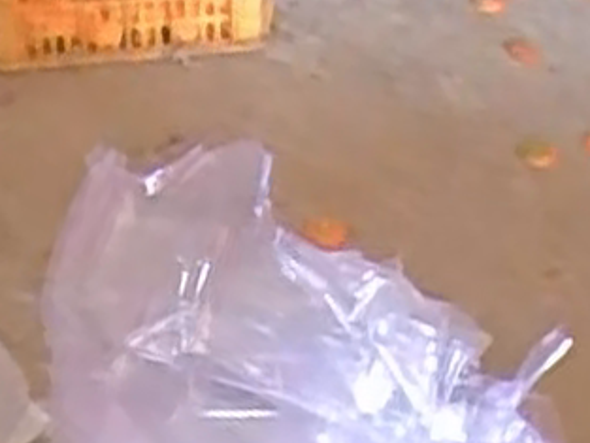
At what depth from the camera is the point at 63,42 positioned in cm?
154.4

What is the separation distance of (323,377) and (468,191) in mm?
657

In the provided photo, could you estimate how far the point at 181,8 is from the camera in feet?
5.131

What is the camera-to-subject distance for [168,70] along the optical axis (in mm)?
1583

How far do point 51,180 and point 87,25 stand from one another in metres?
0.240

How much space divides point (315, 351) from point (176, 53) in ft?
2.788

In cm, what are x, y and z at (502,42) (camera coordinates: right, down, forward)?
(22.7, -19.6, 153.8)

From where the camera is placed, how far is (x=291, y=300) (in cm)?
77.4

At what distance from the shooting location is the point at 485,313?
132.6cm

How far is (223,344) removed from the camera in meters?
0.800

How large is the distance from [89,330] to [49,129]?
0.703 metres

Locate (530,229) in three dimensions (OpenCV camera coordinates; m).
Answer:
(0.224, 0.007, 1.340)

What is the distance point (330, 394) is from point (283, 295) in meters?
0.061

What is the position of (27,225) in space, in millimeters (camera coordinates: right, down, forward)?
(-256, 3, 1383)

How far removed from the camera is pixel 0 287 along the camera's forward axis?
135.8 centimetres

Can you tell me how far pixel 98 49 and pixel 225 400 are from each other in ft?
2.950

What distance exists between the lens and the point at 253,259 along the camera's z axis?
30.18 inches

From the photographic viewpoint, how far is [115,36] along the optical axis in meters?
1.574
